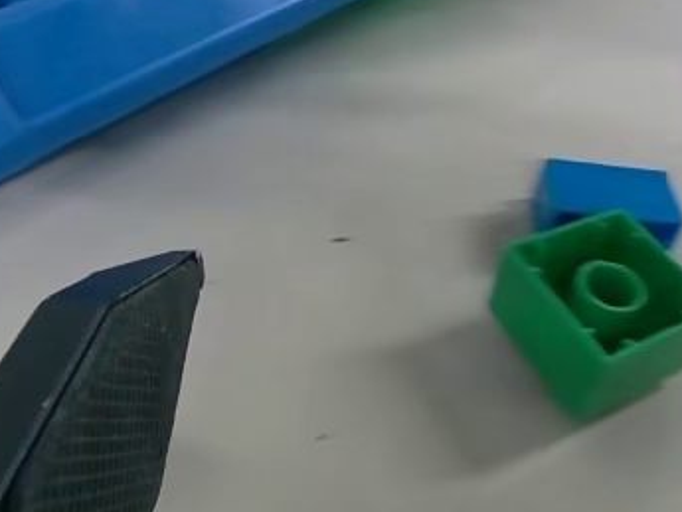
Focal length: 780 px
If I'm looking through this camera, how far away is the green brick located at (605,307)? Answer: Depth: 14 centimetres.
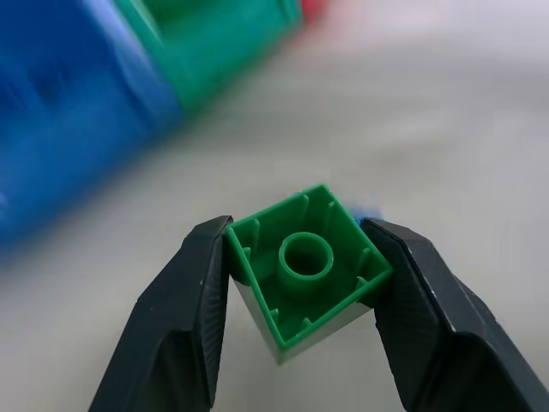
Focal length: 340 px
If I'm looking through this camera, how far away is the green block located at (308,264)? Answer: Depth: 9 centimetres.
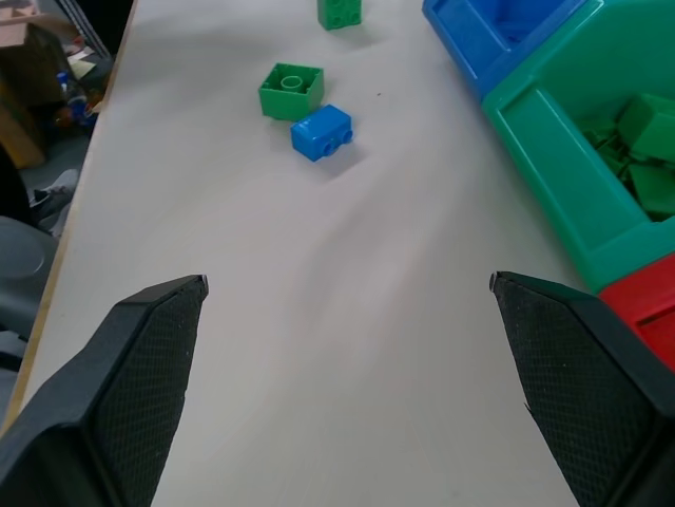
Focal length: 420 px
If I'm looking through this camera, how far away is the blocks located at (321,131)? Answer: Depth: 24 centimetres.
